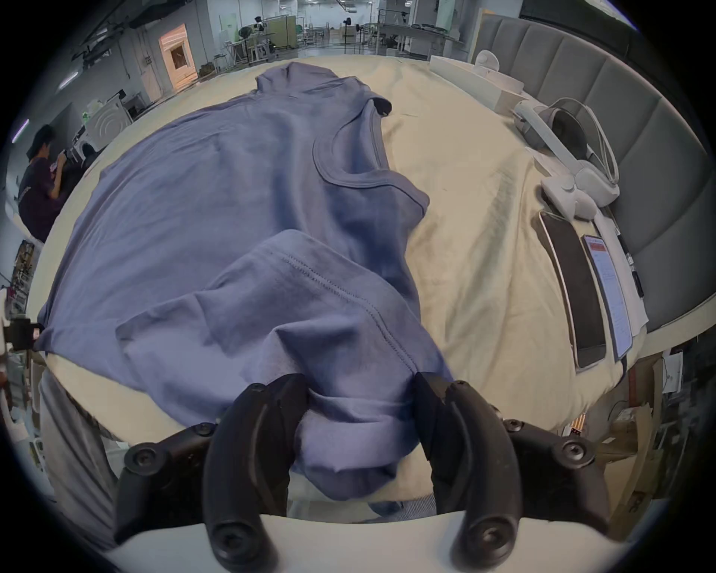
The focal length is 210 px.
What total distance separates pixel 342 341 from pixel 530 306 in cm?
13.6

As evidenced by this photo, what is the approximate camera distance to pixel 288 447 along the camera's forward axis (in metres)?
0.077

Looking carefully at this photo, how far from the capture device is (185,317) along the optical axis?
0.115m

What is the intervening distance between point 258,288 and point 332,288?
4.3cm

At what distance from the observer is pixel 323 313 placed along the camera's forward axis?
11.1 centimetres

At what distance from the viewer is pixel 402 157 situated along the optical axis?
0.180 metres

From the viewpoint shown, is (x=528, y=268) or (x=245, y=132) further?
(x=245, y=132)

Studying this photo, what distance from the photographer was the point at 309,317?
0.372ft

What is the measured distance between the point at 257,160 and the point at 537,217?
291 mm

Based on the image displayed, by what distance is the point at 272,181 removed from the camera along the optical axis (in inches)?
6.37

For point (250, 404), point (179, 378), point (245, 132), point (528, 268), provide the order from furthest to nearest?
point (245, 132) → point (528, 268) → point (179, 378) → point (250, 404)

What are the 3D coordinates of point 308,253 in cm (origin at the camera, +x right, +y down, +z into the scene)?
(-2.7, -1.8, 11.4)

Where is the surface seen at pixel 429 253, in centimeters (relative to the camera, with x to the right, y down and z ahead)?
(4.8, -2.2, 13.6)

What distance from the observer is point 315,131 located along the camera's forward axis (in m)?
0.196

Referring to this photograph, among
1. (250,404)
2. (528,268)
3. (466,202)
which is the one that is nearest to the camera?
(250,404)

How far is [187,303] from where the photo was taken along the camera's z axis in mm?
116

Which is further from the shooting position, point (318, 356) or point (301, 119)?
point (301, 119)

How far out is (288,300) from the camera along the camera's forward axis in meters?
0.112

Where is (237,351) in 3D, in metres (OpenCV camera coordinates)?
(-0.074, 0.040, 0.113)

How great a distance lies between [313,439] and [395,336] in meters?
0.069

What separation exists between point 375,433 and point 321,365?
0.047 metres

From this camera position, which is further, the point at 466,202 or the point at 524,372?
the point at 466,202

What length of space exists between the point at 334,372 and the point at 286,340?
0.031 meters
